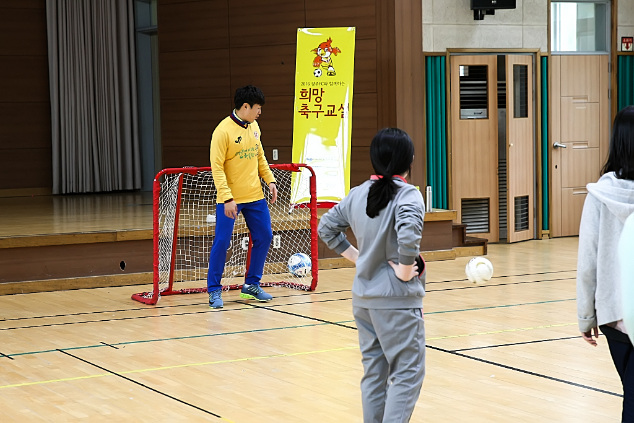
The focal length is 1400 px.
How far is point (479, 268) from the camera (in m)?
11.187
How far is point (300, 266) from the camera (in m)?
12.178
